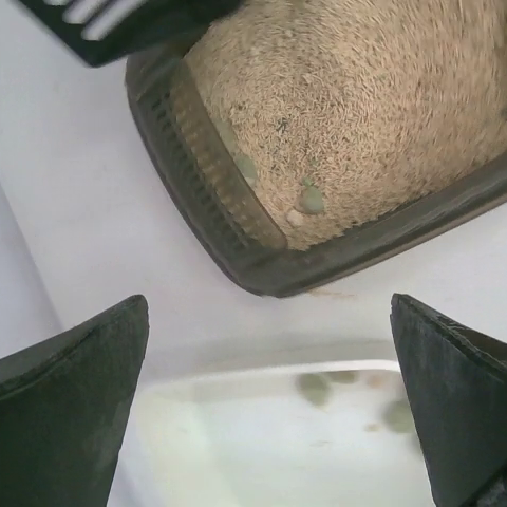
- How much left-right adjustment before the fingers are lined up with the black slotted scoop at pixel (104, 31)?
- Left: 8.5 centimeters.
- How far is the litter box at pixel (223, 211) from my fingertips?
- Approx. 21.0 centimeters.
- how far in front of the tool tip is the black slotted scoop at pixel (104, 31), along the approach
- Approx. 14.2 centimeters.
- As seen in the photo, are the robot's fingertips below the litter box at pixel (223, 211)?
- Yes.
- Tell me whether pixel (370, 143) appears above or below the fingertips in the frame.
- Above.
